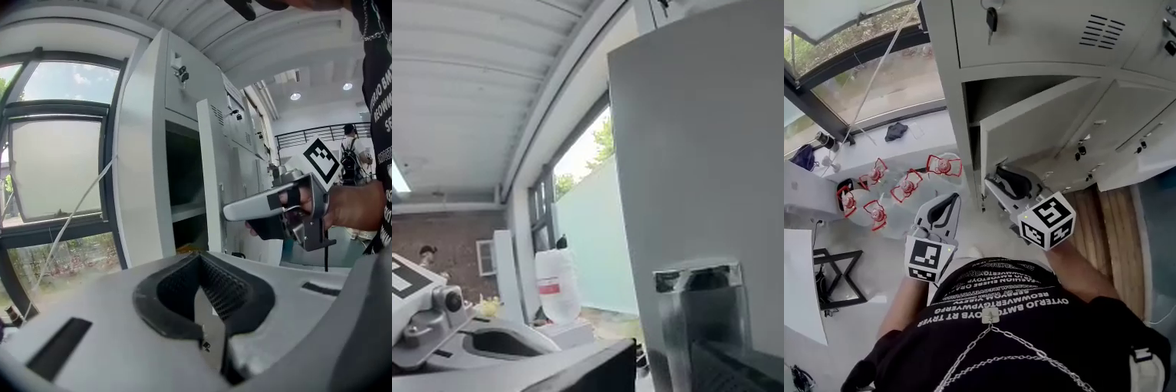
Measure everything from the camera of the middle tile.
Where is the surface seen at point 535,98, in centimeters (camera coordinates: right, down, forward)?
(-58.0, -100.0, 229.2)

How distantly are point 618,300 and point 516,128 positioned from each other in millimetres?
2379

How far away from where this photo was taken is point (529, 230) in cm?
375.8

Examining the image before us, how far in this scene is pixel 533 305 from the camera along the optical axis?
337.2 centimetres

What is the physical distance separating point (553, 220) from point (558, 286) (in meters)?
1.617

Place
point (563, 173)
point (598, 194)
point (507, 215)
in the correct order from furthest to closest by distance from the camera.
point (507, 215) → point (563, 173) → point (598, 194)

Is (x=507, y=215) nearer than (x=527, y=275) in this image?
No

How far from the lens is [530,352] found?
0.507 ft

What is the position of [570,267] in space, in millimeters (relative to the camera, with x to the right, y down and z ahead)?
(-131, 462, 1398)

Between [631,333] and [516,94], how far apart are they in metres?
2.532

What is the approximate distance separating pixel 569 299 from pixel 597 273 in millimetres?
688

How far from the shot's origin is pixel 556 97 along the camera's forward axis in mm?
2019

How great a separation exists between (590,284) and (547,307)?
0.854m

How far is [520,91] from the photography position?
2.231 meters

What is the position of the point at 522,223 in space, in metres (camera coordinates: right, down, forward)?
(-1.123, 0.442, 3.759)

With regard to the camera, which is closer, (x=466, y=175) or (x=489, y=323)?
(x=489, y=323)

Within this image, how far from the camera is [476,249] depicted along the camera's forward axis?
4240 millimetres

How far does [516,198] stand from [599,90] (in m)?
2.566

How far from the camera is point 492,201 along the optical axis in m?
4.547

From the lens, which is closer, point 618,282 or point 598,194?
point 618,282

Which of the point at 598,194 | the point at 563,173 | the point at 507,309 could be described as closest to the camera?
the point at 598,194

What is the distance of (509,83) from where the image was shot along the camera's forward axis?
82.83 inches

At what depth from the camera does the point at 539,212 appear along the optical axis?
3.776m
